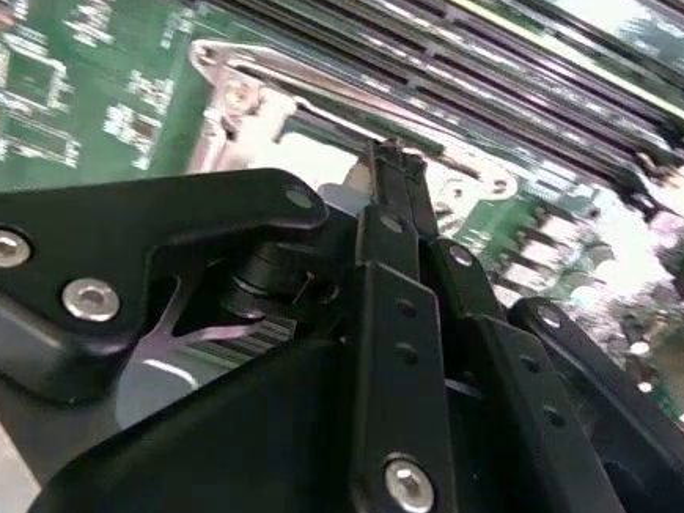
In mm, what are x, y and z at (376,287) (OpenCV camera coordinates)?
(5, 5, 96)

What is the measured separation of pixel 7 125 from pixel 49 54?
0.098ft

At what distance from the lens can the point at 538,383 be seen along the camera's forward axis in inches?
3.64

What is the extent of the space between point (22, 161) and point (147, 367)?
8.8 centimetres

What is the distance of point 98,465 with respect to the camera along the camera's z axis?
0.06m

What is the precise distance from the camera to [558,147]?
177 millimetres

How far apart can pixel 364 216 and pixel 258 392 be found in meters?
0.05

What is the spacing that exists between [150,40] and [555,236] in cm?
13.3

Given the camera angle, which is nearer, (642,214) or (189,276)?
(189,276)

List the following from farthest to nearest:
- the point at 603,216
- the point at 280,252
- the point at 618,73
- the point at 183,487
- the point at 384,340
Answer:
the point at 603,216
the point at 618,73
the point at 280,252
the point at 384,340
the point at 183,487

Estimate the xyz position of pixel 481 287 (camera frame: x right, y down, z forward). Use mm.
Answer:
(27, 6, 122)

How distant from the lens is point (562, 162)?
180 mm

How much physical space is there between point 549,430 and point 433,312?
0.02 meters

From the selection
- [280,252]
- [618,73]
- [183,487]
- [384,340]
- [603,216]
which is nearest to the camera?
[183,487]

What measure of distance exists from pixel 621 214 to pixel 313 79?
105 millimetres

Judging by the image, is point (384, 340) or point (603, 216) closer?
point (384, 340)

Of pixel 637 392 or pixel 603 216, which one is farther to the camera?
pixel 603 216

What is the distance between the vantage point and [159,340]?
10.0 cm

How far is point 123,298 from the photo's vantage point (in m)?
0.08

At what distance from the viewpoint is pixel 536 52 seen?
0.16 meters

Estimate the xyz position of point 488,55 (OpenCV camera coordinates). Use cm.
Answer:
(3.9, -5.4, 16.3)

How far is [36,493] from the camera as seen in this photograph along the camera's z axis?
6.6 cm

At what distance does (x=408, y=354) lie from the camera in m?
0.09
